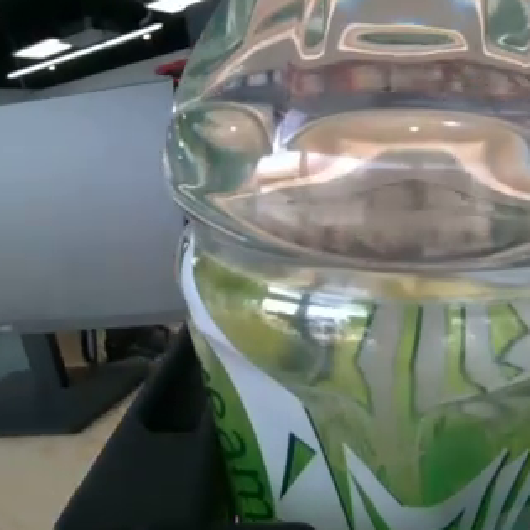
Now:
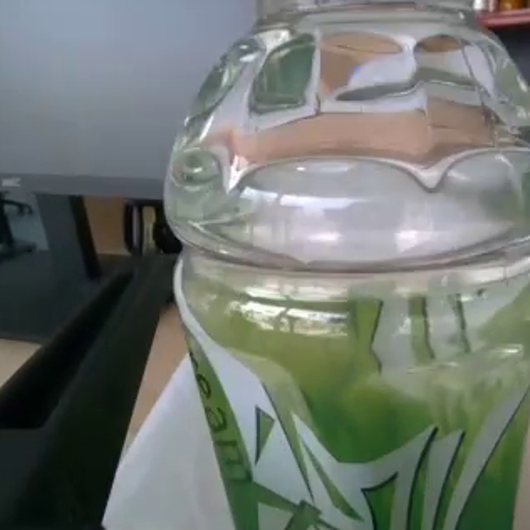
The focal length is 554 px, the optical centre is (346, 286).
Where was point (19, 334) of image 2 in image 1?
[23, 431]
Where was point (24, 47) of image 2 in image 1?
[10, 239]
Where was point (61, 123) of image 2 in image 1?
[40, 285]
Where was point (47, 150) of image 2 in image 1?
[31, 304]
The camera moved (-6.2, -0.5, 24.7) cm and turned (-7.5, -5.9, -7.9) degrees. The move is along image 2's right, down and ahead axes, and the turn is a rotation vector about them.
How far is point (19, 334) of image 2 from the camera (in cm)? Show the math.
In image 1: (23, 431)
Lens distortion: small
Without the rotation = (23, 431) rotated by (7.5, 5.9, 7.9) degrees = (90, 312)
Shift in x = 90 − 19 = 71 px
Pixels from centre = 90 − 346 = -256 px
Depth = (focal length × move right − pixels from centre × move ahead) ÷ shift = (554 × (-6.2) − (-256) × 24.7) ÷ 71 = (-3434.8 − (-6323.2)) ÷ 71 = 2888.4 ÷ 71 = 40.7 cm
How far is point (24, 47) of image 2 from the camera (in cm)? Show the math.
In image 1: (10, 239)
Lens distortion: small
Without the rotation = (10, 239) rotated by (7.5, 5.9, 7.9) degrees = (91, 128)
Shift in y = 128 − 47 = 81 px
Pixels from centre = 128 − 286 = -158 px
Depth = (focal length × move down − pixels from centre × move ahead) ÷ shift = (554 × (-0.5) − (-158) × 24.7) ÷ 81 = (-277 − (-3902.6)) ÷ 81 = 3625.6 ÷ 81 = 44.8 cm
